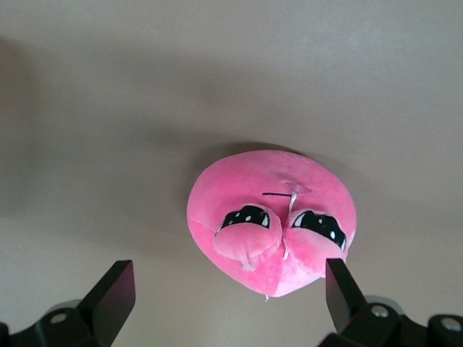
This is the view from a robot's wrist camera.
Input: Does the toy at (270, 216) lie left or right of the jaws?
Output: right
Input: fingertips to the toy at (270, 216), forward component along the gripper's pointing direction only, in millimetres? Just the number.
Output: 105
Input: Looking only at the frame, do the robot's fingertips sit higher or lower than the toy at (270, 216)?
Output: lower
